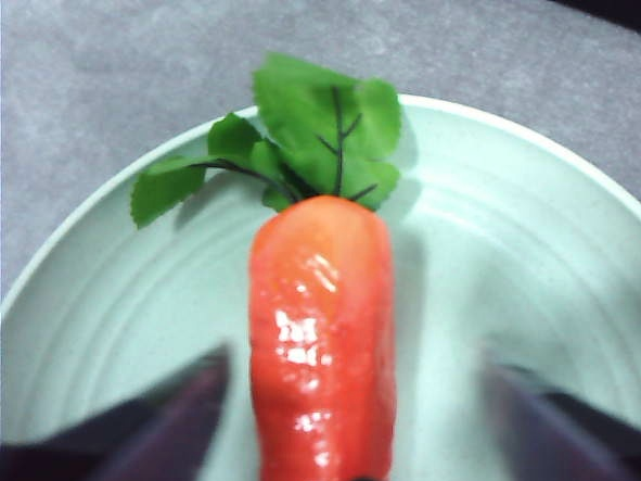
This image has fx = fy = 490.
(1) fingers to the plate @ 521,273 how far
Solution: My estimate: 57 millimetres.
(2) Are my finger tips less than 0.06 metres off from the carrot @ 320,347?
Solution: Yes
